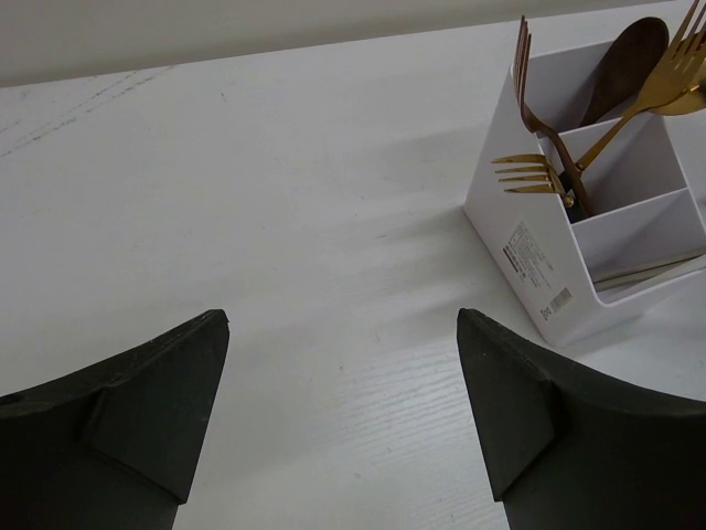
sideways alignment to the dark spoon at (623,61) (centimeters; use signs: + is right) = 18
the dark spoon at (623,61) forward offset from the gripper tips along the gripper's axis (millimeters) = 197
